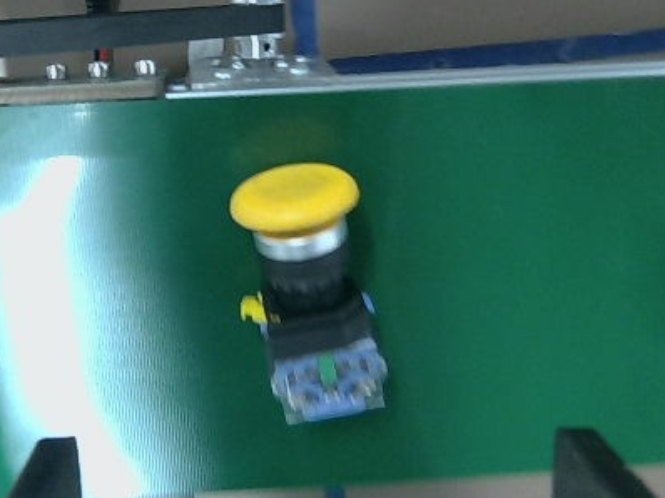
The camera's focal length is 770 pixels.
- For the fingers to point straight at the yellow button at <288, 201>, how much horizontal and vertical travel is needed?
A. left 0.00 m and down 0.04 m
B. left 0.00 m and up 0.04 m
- B
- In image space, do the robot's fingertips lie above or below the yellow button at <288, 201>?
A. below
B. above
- A
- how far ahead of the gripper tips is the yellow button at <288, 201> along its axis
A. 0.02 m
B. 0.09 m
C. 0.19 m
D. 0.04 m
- B
